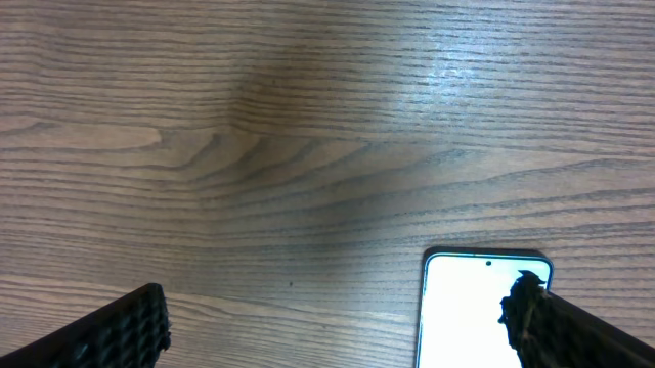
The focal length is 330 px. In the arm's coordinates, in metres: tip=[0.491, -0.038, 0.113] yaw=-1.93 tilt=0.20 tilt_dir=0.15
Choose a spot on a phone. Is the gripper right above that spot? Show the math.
Phone: pixel (472, 275)
Spot straight below the gripper: (346, 187)
Gap right in the image: about 0.082 m
Gap up in the image: about -0.055 m
Image right, in the arm's axes = (cos(yaw), sin(yaw)) = (cos(-1.93), sin(-1.93)) = (-0.352, -0.936)
Image up, in the arm's axes = (-sin(yaw), cos(yaw)) = (0.936, -0.352)
Move = gap right * image right + gap up * image up = 0.082 * (-0.352, -0.936) + (-0.055) * (0.936, -0.352) = (-0.080, -0.057) m
Target = tip + move = (0.491, -0.038) + (-0.080, -0.057) = (0.411, -0.095) m
Length of the move = sqrt((-0.080)^2 + (-0.057)^2) = 0.098 m
Lined up (within 0.02 m)? 0.098 >= 0.02, so no
